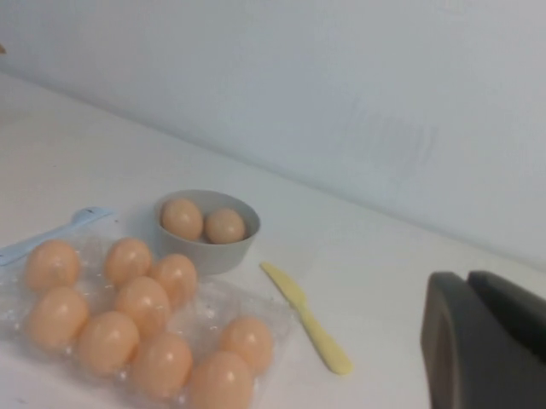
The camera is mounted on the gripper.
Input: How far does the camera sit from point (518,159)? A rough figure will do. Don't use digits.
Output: Sixty-eight centimetres
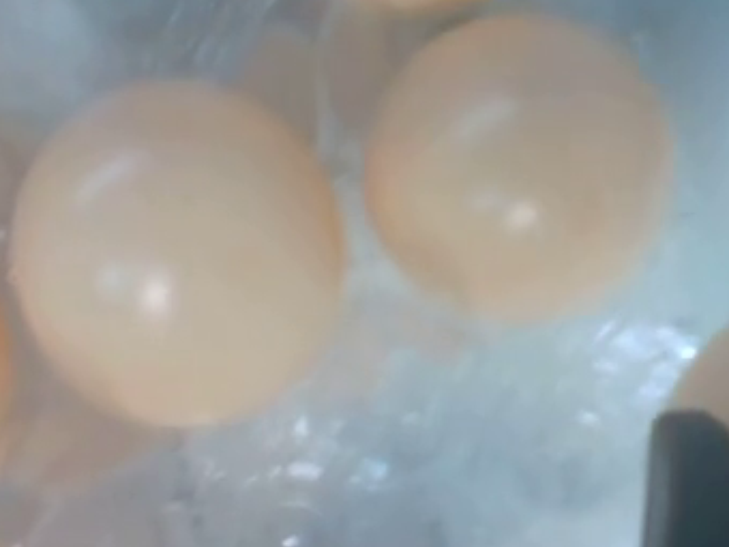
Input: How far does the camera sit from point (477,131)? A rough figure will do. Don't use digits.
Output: Seventeen centimetres
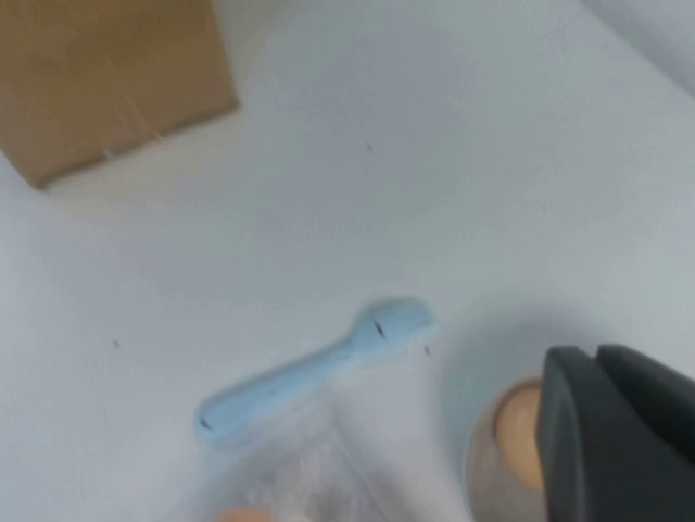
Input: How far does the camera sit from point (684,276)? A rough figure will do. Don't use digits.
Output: Forty-two centimetres
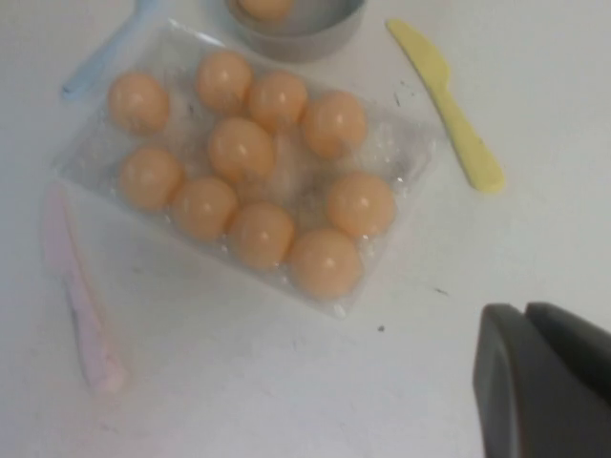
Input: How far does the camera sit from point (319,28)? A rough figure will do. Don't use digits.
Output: Forty-six centimetres
